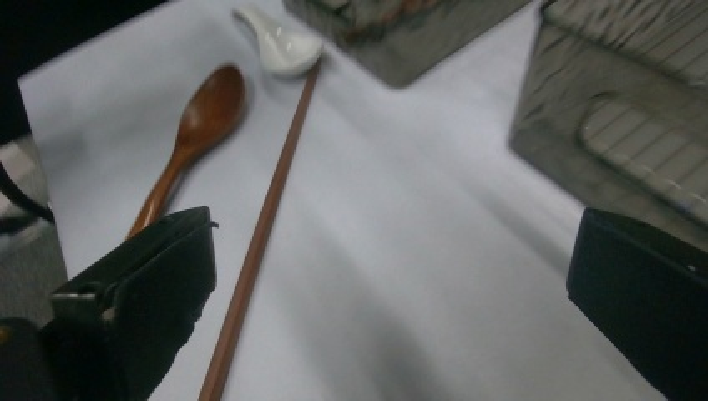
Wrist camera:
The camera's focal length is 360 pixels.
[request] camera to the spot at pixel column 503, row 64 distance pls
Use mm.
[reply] 228
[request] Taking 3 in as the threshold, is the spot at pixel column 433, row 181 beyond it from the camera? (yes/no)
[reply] yes
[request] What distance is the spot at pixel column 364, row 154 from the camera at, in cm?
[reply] 20.9
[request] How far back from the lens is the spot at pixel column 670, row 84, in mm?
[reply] 109
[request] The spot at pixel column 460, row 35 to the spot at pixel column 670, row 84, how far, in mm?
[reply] 141
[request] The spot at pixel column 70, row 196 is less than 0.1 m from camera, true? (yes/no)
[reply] no
